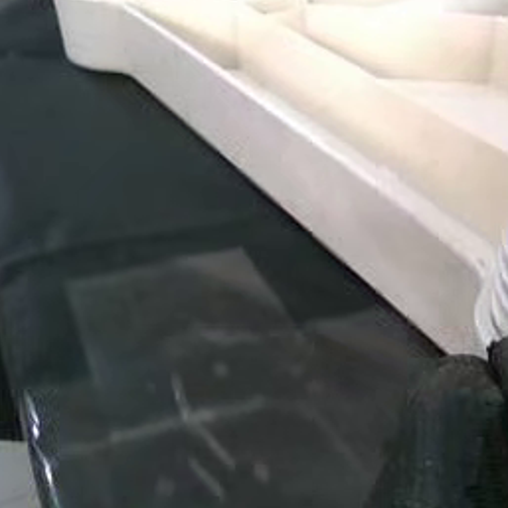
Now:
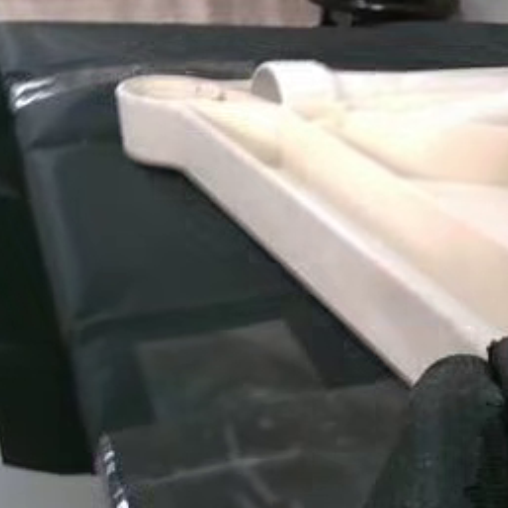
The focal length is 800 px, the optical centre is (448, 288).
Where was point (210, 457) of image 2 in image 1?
[154, 414]
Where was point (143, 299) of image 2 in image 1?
[76, 229]
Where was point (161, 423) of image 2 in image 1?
[95, 375]
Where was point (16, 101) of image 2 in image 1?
out of view
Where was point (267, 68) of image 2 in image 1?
out of view
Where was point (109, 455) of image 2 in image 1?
[33, 418]
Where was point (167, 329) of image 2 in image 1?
[104, 262]
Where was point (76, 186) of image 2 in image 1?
[0, 104]
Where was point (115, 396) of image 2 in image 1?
[41, 344]
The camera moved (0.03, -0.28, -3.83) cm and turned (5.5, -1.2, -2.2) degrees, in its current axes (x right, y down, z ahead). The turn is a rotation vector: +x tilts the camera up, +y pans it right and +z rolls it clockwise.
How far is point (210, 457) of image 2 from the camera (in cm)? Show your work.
Match in image 1: (154, 414)
Lens distortion: small
With the camera's turn undone = (154, 414) rotated by (-5.5, 1.2, 2.2) degrees = (161, 482)
Shift in x = 161 - 210 = -49 px
Pixels from centre = 161 - 448 = -287 px
Depth = (focal length · move right - pixels from centre · move ahead) / shift = (800 · 0.03 - (-287) · (-3.83)) / (-49) = (24 - 1099.21) / (-49) = -1075.21 / (-49) = 21.9 cm
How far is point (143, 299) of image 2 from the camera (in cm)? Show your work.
Match in image 1: (76, 229)
Lens distortion: small
With the camera's turn undone = (76, 229) rotated by (-5.5, 1.2, 2.2) degrees = (98, 292)
Shift in x = 98 - 143 = -45 px
Pixels from centre = 98 - 448 = -350 px
Depth = (focal length · move right - pixels from centre · move ahead) / shift = (800 · 0.03 - (-350) · (-3.83)) / (-45) = (24 - 1340.5) / (-45) = -1316.5 / (-45) = 29.3 cm
